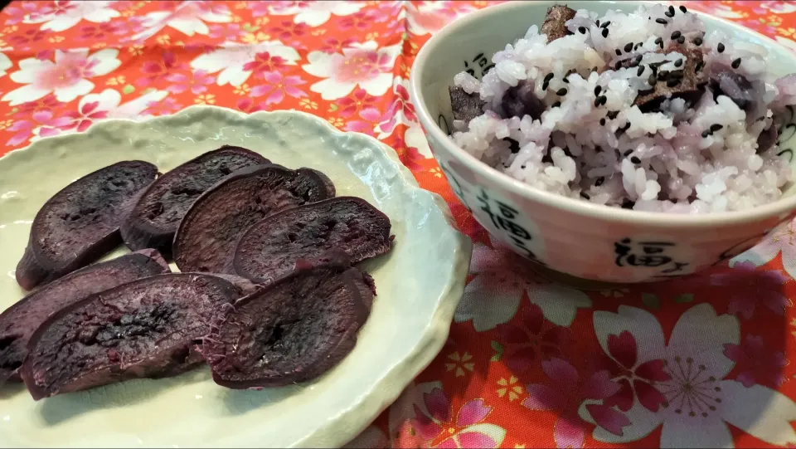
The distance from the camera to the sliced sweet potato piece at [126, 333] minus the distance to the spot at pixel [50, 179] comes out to -5.8 centimeters.
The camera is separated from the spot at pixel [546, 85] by 19.5 centimeters.
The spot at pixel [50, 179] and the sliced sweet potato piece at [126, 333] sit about 9.0 centimeters from each other.
